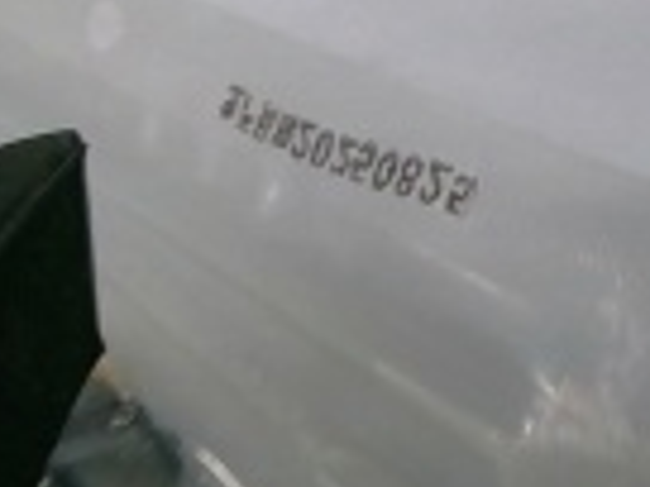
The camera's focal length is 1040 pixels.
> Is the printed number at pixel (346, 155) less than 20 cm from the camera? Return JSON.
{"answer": true}
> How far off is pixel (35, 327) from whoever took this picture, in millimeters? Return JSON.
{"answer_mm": 87}
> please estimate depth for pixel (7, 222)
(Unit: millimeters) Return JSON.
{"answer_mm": 83}
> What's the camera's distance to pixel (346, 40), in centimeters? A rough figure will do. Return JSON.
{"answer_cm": 17}
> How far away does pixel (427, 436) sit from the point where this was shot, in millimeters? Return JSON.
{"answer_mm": 129}
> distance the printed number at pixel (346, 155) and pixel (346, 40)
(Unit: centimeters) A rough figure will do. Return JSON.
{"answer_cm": 3}
